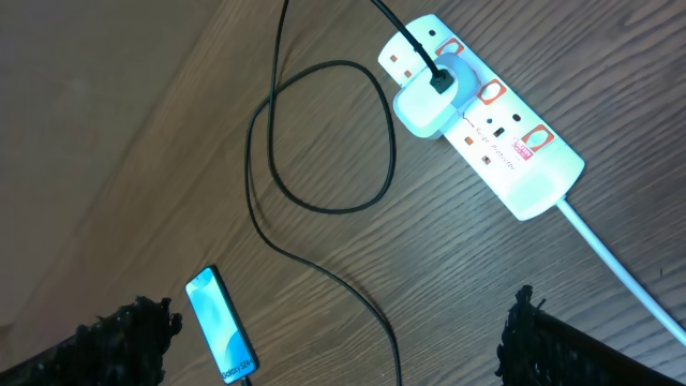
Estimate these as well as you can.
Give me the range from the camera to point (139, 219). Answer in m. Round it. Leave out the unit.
0.60
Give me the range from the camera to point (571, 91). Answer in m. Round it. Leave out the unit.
0.28
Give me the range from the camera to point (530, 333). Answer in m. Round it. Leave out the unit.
0.08
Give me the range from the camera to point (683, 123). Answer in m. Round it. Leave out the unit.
0.25
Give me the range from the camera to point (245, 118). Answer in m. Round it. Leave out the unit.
0.47
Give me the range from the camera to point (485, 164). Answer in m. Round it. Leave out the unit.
0.30
